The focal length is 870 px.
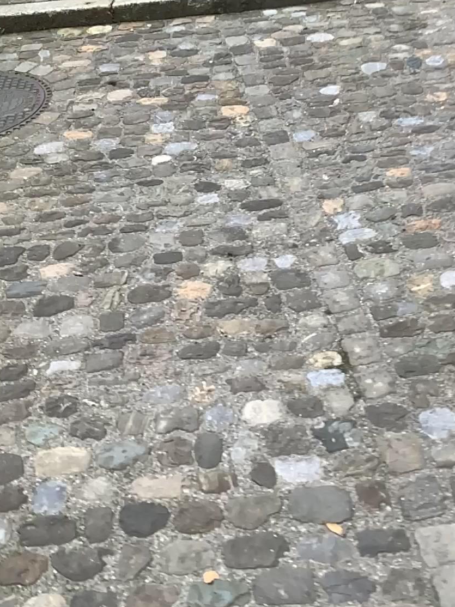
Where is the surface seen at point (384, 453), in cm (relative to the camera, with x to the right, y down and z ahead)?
(33, 31, 182)

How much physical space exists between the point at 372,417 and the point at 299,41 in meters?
2.14

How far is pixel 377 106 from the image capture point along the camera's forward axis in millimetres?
3035

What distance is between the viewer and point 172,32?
3.76m

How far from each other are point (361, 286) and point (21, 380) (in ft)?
2.87

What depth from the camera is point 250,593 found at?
1607 mm

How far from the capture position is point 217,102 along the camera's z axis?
10.4 ft

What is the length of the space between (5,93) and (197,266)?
1472mm

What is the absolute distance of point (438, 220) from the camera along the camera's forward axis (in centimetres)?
244

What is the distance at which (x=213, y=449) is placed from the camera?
187cm

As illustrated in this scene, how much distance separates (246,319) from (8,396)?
1.94 feet

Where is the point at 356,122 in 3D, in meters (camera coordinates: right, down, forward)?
(0.45, -0.62, 2.96)

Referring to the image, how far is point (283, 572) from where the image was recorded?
163cm

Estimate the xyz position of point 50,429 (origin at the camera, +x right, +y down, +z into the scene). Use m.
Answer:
(-0.38, 0.27, 1.94)

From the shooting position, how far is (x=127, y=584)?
1637 millimetres

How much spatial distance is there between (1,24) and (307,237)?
2.28 m

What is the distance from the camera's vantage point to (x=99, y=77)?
344 centimetres
